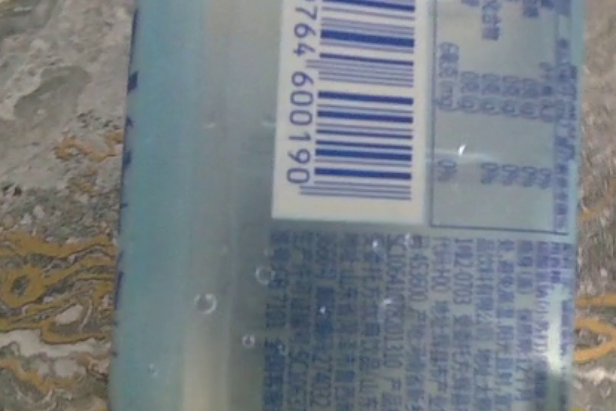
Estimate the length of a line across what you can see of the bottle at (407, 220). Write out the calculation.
Physical span ~ 4.7 cm
Edges: (123, 210), (575, 226)
Span in pixels = sqrt((575 - 123)**2 + (226 - 210)**2) = 452 px
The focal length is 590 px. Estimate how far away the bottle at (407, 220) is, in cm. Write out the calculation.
Distance = focal length * physical span / span in pixels = 590 * 4.7 / 452 = 6.1 cm
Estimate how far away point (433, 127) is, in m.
0.06
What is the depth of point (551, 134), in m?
0.06
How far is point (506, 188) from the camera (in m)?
0.06
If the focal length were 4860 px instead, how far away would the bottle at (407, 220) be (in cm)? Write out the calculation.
Distance = focal length * physical span / span in pixels = 4860 * 4.7 / 452 = 50.5 cm
